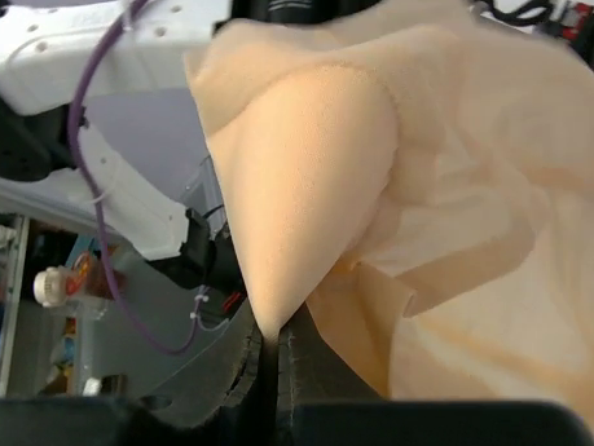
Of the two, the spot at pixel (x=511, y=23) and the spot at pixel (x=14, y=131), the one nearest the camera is the spot at pixel (x=511, y=23).
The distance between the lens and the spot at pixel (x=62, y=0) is 690 mm.
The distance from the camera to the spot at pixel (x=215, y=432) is 44 mm.
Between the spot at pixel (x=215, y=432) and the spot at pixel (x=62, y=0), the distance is 784 mm.
